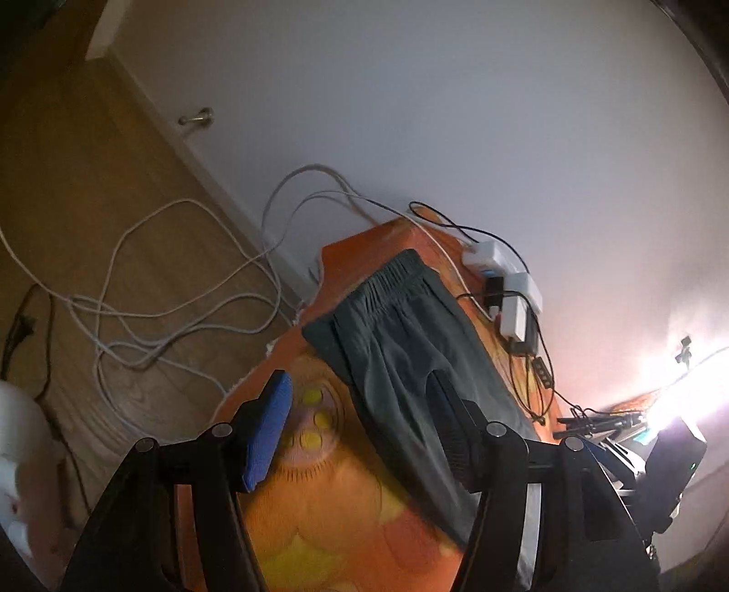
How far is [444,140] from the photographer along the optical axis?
333 mm

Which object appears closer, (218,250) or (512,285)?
(512,285)

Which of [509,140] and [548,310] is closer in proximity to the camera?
[509,140]

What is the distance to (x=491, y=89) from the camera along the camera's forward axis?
0.26 metres

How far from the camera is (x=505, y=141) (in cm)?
29.8

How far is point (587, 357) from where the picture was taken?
17.27 inches

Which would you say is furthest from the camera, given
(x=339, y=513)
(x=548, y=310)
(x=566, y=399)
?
(x=566, y=399)

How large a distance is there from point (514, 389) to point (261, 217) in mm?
550

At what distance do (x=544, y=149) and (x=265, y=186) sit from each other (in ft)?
1.58

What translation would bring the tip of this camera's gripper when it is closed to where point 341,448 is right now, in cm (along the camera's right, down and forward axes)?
(-0.9, 4.9, 1.2)

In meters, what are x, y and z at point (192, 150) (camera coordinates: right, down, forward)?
(-0.380, -0.341, 0.485)

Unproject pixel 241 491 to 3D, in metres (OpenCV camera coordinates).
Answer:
(-0.030, 0.049, 0.055)

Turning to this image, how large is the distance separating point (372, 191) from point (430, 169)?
3.95 inches

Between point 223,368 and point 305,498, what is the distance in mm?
396

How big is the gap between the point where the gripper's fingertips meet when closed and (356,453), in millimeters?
56

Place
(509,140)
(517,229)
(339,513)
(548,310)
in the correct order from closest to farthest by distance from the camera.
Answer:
(339,513), (509,140), (517,229), (548,310)

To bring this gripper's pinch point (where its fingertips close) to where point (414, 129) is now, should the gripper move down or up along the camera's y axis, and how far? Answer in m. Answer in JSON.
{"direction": "up", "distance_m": 0.279}

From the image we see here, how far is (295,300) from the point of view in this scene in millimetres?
611

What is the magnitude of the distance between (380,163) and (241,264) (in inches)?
13.90

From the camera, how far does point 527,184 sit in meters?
0.32

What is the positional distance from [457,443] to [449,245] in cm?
32.9

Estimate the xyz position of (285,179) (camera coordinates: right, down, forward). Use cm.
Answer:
(-13.4, -22.1, 46.2)

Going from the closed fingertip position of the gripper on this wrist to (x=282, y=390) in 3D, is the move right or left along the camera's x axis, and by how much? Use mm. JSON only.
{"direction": "left", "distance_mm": 28}

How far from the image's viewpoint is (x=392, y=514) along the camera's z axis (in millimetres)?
135

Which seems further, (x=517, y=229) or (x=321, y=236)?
(x=321, y=236)

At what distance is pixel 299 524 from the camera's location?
0.10 metres

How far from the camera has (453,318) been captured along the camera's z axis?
23.4 cm
